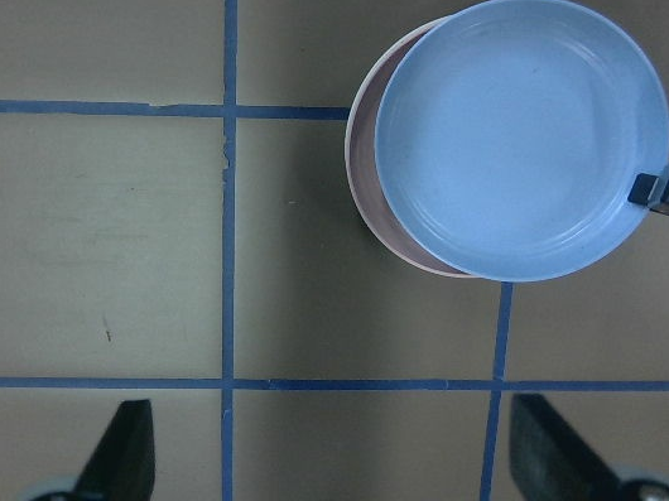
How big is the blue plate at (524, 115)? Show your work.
Physical span ≈ 20.0 cm
Edge pixels: (467, 270), (576, 4)
Span in pixels = √((576 − 467)² + (270 − 4)²) = 287 px
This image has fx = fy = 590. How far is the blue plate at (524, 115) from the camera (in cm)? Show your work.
Distance = focal length × physical span ÷ span in pixels = 590 × 20.0 ÷ 287 = 41.1 cm
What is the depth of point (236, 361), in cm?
54.0
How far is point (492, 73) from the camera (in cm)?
43.0
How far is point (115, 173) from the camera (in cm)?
49.3
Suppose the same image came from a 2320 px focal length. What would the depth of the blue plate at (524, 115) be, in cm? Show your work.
Distance = focal length × physical span ÷ span in pixels = 2320 × 20.0 ÷ 287 = 161.7 cm
